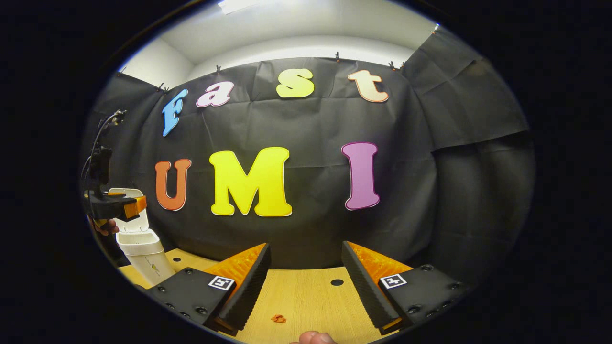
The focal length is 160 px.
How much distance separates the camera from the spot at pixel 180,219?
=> 22.0 inches
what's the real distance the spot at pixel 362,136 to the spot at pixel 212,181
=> 27.5 inches
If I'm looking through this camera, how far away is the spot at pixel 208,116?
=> 24.4 inches
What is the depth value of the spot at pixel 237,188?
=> 22.8 inches
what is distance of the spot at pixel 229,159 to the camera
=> 23.4 inches
